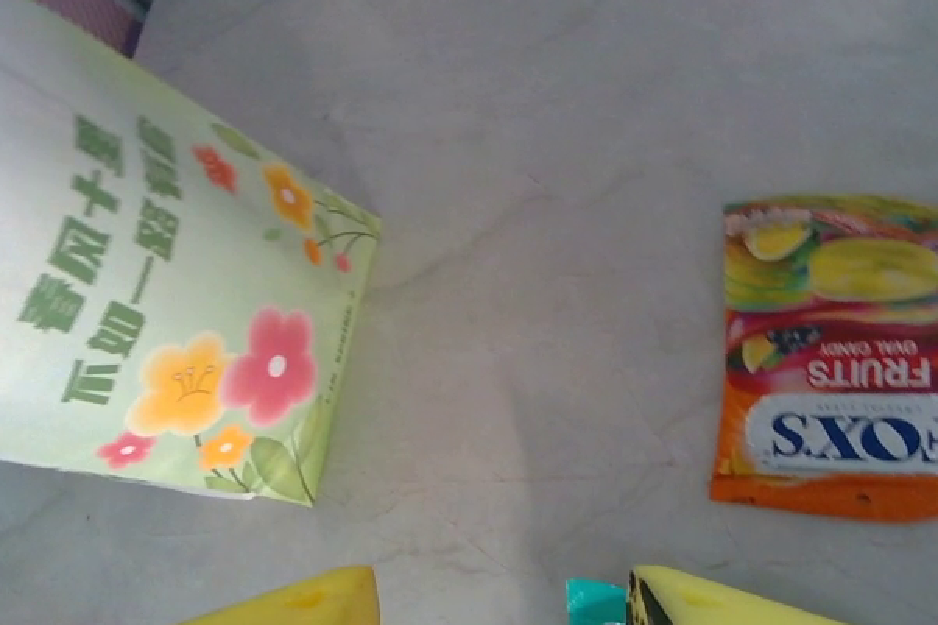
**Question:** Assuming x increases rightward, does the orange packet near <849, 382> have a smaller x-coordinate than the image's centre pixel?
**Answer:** no

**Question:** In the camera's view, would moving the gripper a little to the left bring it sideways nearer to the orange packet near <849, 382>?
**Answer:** no

